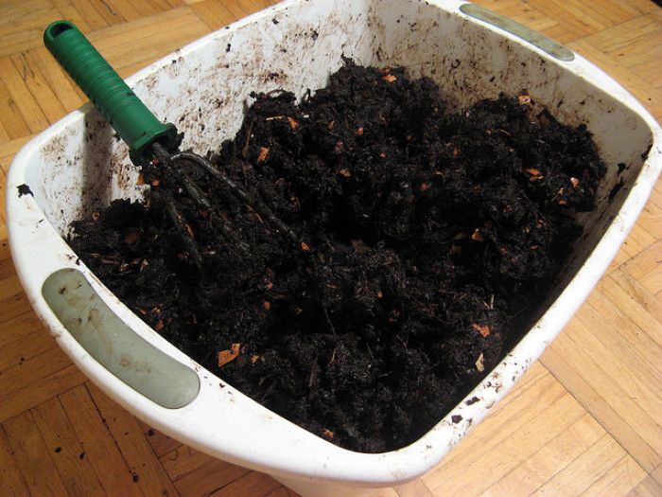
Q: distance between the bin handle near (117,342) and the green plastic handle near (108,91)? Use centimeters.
Straight line: 18.3 centimeters.
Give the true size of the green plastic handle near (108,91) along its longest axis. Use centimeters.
About 12.2 centimeters.
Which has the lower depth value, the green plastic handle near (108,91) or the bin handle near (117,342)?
Going with the bin handle.
